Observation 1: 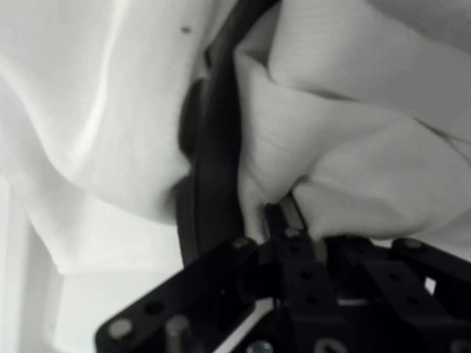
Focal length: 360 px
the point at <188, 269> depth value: 10.6 centimetres.
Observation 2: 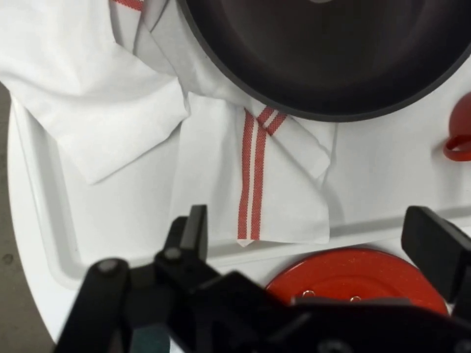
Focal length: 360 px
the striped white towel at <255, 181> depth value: 36.1 centimetres.
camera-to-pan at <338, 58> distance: 38.1 centimetres.
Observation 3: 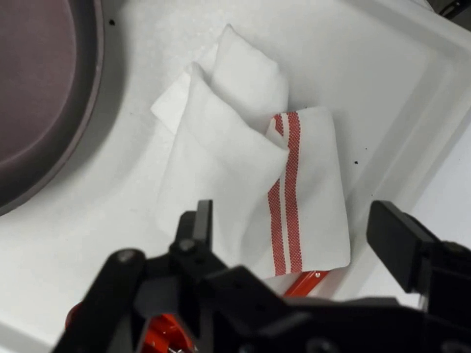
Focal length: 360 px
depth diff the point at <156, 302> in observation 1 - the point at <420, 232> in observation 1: -4.6 centimetres.
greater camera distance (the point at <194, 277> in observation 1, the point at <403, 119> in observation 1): The point at <403, 119> in observation 1.
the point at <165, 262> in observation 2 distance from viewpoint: 11.0 centimetres.
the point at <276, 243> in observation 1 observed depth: 12.7 centimetres.
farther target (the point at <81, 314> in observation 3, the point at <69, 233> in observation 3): The point at <69, 233> in observation 3.
